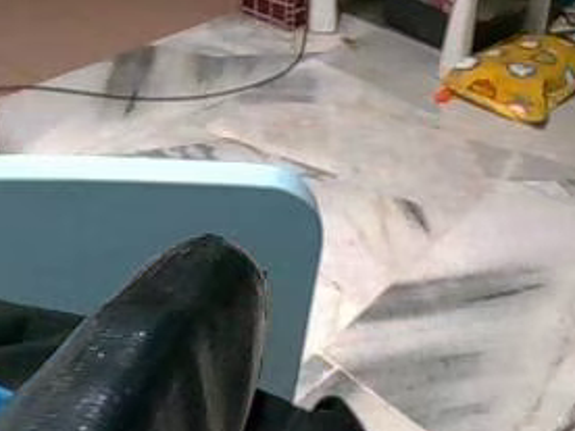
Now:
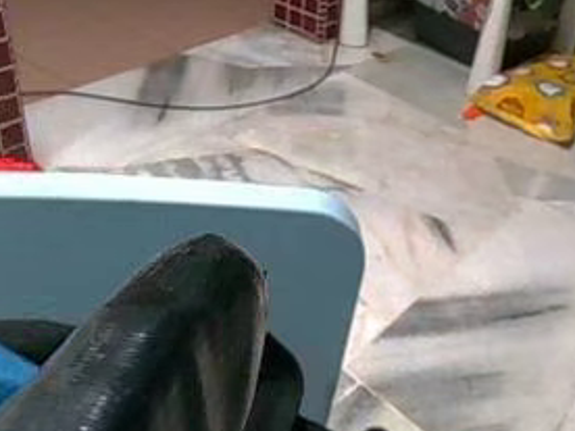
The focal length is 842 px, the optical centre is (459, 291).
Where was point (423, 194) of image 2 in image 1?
[397, 178]
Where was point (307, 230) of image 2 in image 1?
[267, 207]
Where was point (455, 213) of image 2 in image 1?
[429, 196]
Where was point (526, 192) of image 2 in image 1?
[499, 173]
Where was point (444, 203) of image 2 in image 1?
[418, 186]
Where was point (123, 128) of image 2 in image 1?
[92, 121]
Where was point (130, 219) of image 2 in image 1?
[83, 200]
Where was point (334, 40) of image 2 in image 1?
[303, 27]
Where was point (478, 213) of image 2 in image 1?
[452, 195]
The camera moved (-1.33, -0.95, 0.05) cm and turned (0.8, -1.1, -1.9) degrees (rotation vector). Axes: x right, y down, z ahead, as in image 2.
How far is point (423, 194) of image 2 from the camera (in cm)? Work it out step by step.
In image 1: (397, 178)
Lens distortion: small
Without the rotation = (397, 178) rotated by (-0.8, 1.1, 1.9) degrees = (417, 188)
Disparity in x = 417 - 423 = -6 px, too small to triangulate
Depth by eye ≈ 149.1 cm
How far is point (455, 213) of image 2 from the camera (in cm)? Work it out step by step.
In image 1: (429, 196)
Lens distortion: small
Without the rotation = (429, 196) rotated by (-0.8, 1.1, 1.9) degrees = (448, 207)
Disparity in x = 448 - 455 = -7 px, too small to triangulate
Depth by eye ≈ 146.6 cm
